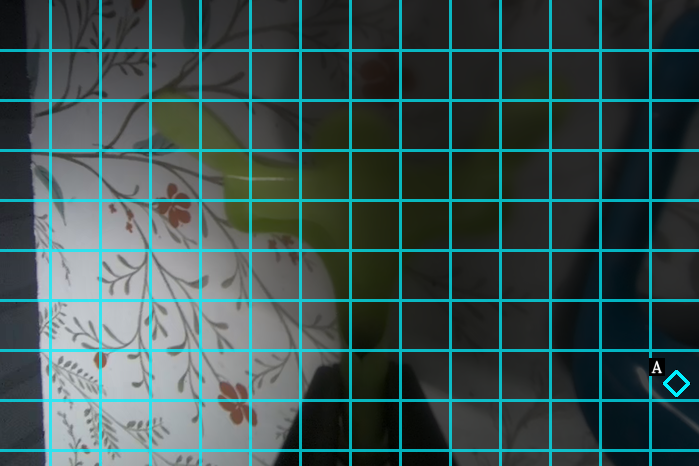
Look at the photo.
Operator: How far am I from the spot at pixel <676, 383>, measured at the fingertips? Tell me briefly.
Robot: Approximately 0.07 m.
